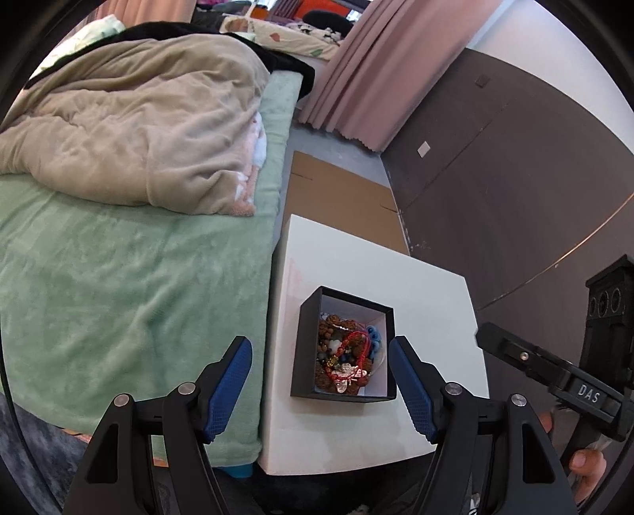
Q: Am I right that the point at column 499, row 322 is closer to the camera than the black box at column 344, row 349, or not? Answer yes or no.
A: No
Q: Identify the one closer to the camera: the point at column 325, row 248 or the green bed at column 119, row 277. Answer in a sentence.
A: The green bed at column 119, row 277 sits closer.
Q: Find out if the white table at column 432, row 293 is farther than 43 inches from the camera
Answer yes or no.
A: No
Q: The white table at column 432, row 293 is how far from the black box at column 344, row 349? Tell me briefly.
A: Best guess: 10.4 inches.
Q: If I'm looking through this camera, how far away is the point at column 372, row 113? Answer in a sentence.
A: The point at column 372, row 113 sits about 53.9 inches away.
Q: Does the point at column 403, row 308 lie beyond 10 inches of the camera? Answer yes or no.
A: Yes
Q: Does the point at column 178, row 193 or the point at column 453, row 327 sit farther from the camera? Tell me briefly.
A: The point at column 453, row 327.
